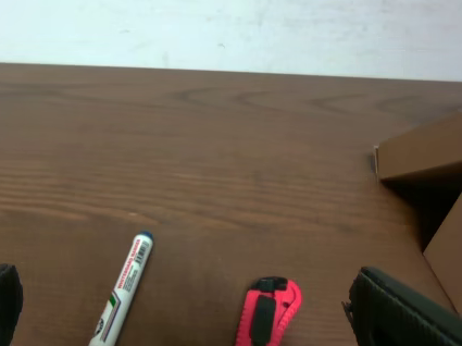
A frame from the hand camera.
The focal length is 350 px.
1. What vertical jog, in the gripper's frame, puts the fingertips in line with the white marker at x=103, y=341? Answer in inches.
down: 4.8 inches
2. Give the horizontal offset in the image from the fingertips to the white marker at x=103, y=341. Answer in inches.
left: 1.9 inches
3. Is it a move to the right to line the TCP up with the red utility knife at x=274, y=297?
yep
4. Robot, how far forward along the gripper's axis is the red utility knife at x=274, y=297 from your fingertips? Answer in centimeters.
about 10.7 centimeters
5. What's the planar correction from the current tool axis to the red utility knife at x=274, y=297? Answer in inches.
right: 2.6 inches, down: 4.8 inches
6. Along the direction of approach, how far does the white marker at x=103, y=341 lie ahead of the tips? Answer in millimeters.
about 74 millimeters
